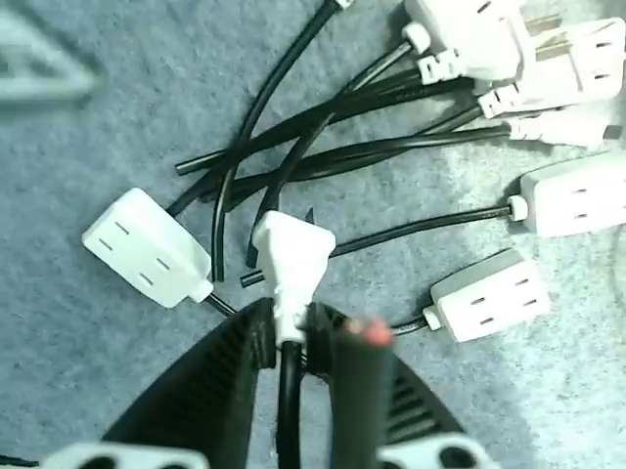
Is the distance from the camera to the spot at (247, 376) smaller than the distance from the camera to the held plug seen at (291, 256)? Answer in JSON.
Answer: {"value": true}
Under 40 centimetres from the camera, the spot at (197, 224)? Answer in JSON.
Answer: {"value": true}
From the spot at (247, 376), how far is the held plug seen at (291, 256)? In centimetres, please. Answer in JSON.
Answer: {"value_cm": 4.4}
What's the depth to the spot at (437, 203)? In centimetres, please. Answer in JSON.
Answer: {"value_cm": 20.8}
